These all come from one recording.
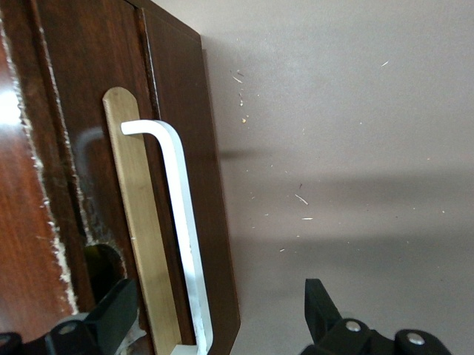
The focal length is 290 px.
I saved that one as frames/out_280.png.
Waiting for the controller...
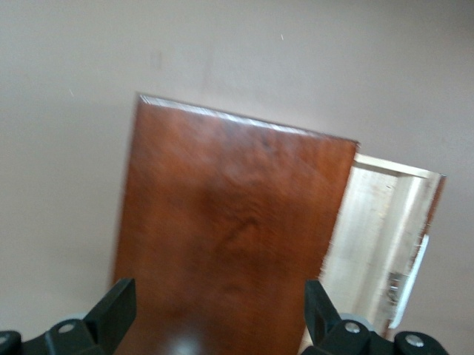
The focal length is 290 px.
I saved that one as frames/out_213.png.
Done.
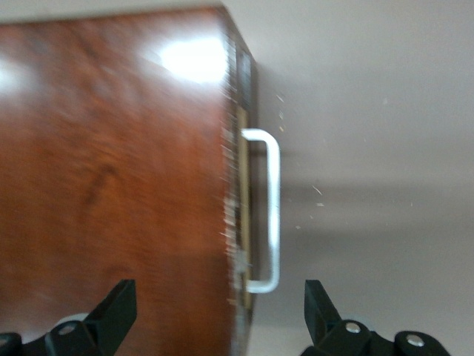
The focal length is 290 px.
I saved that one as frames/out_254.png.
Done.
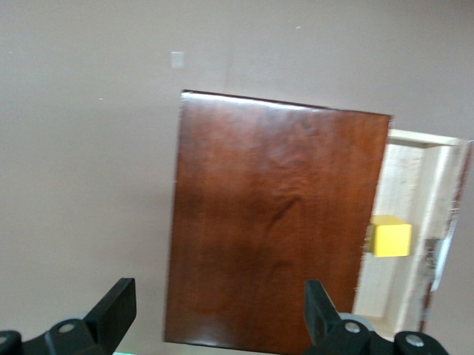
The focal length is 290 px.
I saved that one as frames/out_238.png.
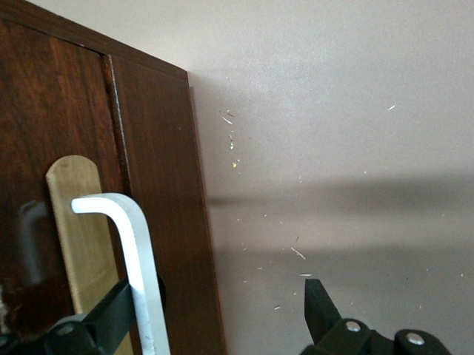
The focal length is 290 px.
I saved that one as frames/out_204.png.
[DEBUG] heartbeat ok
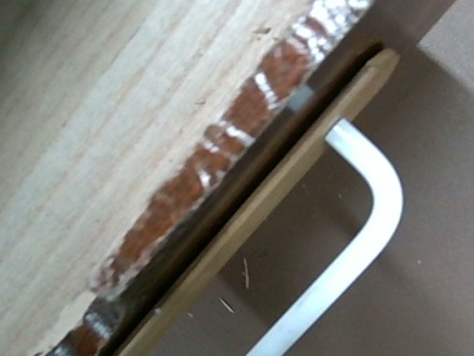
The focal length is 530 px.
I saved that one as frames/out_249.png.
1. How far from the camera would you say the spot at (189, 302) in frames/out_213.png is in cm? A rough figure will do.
About 36 centimeters from the camera.
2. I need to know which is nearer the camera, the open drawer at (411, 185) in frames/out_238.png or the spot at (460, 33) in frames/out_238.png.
Pretty sure it's the open drawer at (411, 185) in frames/out_238.png.
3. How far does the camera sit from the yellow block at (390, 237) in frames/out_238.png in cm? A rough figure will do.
Around 41 centimeters.
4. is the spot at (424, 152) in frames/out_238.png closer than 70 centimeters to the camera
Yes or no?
yes
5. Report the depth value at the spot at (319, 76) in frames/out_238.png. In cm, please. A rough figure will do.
Close to 54 centimeters.
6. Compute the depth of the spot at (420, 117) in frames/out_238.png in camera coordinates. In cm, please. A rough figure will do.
Close to 55 centimeters.
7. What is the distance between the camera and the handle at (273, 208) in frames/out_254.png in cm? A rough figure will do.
The camera is 29 centimeters from the handle at (273, 208) in frames/out_254.png.
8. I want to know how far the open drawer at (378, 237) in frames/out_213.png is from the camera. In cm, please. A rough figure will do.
43 centimeters, roughly.
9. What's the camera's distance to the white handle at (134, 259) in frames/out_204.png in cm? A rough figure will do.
13 centimeters, roughly.
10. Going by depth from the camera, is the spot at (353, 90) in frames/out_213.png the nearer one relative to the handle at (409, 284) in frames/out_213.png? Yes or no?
no
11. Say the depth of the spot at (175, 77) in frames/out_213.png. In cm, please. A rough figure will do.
Estimated at 52 centimeters.
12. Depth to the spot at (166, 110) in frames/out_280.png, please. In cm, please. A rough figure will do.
I'd estimate 22 centimeters.
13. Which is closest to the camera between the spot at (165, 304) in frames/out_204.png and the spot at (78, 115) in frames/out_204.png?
The spot at (78, 115) in frames/out_204.png is nearer.
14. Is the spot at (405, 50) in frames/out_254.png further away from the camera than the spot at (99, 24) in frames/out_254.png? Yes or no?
yes
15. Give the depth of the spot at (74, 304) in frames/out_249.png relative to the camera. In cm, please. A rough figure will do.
Roughly 12 centimeters from the viewpoint.
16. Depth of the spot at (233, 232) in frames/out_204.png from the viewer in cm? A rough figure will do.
Looks like 29 centimeters.
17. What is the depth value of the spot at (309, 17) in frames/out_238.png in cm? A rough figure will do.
Maybe 52 centimeters.
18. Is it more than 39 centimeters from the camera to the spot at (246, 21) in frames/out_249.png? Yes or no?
no
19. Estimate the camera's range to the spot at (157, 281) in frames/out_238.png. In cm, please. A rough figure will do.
Depth: 61 centimeters.
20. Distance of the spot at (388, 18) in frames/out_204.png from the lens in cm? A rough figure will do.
Roughly 22 centimeters from the viewpoint.
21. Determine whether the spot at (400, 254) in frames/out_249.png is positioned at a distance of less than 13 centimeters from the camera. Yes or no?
no
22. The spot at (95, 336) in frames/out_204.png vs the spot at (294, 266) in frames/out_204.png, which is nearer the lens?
The spot at (95, 336) in frames/out_204.png is nearer.
